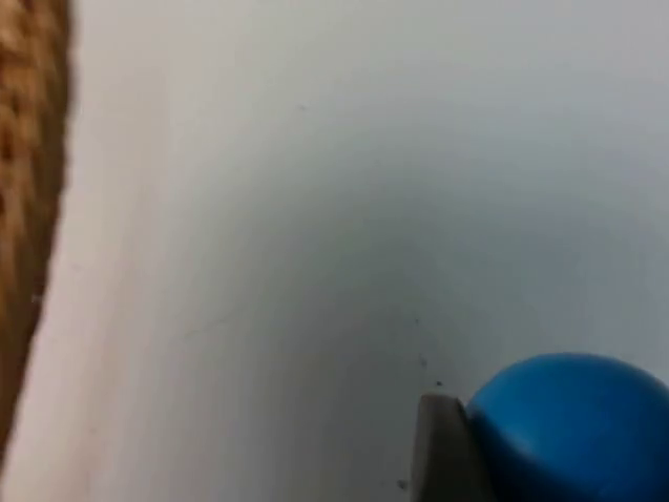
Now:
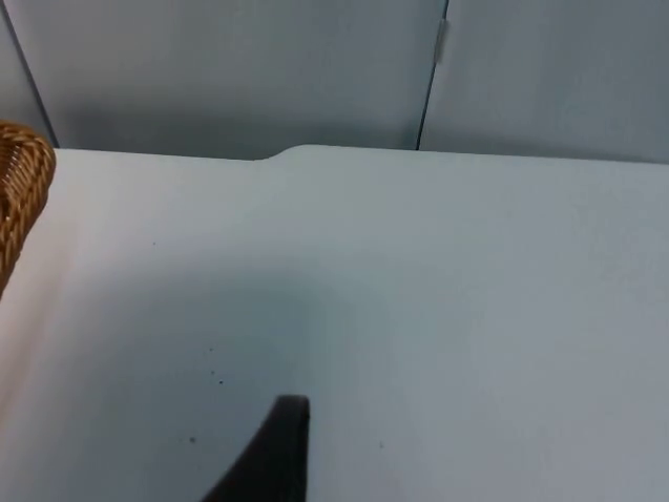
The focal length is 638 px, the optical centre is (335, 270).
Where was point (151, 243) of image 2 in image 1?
[321, 117]
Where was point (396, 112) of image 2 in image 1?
out of view
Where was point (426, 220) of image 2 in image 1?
out of view
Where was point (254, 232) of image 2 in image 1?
[494, 98]
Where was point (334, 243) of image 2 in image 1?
[641, 123]
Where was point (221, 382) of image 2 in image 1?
[446, 389]
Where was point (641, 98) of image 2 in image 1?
out of view
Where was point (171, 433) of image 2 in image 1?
[372, 473]
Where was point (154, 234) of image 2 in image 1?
[325, 100]
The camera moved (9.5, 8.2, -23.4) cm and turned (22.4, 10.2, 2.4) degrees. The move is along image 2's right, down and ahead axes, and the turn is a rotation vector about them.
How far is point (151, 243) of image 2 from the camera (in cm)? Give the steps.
Same point in image 1: (321, 117)
Lens distortion: small
Corrected for the turn = (321, 117) rotated by (-22.4, -10.2, -2.4) degrees = (204, 373)
Disparity in y = 373 - 243 = 130 px
Pixels from centre = 373 - 270 = 103 px
Depth = (focal length · move down - pixels from centre · move ahead) / disparity = (638 · 8.2 - 103 · (-23.4)) / 130 = (5231.6 - (-2410.2)) / 130 = 7641.8 / 130 = 58.8 cm
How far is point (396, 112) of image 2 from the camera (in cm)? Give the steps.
Same point in image 1: out of view, so can't triangulate
Depth ≈ 67.1 cm
